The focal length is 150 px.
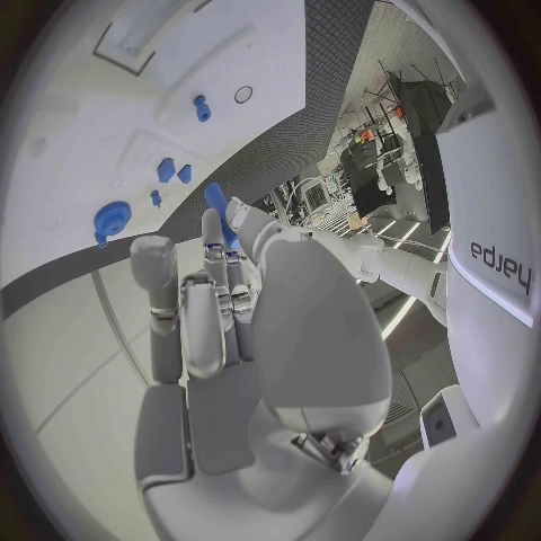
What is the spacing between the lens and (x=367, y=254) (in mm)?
370

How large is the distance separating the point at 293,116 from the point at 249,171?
6.15 inches

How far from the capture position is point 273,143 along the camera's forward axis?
265mm

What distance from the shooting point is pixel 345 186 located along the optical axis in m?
2.54

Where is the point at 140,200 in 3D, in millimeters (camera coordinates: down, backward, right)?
(-88, -181, -196)

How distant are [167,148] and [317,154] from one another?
455 mm

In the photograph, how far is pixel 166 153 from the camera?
14.2cm

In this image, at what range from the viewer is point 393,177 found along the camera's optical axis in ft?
4.57

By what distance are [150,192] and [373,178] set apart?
2687 millimetres

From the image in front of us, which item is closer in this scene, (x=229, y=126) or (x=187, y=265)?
(x=229, y=126)

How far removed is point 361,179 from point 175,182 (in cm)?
256.2

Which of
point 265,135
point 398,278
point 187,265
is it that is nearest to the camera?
point 265,135

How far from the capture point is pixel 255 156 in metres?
0.28

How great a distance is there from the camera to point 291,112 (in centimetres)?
18.7

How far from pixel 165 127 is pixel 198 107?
41 millimetres

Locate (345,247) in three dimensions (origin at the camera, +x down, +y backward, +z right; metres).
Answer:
(-0.049, -0.378, 0.217)

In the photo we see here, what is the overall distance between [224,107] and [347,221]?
347.7 centimetres

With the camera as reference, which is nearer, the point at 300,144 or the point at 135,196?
the point at 135,196

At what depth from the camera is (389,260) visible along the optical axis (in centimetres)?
32.8

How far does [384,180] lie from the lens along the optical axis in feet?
5.20

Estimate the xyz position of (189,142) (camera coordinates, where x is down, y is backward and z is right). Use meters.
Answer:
(-0.128, -0.151, -0.095)

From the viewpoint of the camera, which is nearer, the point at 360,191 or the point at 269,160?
the point at 269,160

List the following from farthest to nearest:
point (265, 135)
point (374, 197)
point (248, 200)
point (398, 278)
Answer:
point (374, 197)
point (248, 200)
point (398, 278)
point (265, 135)
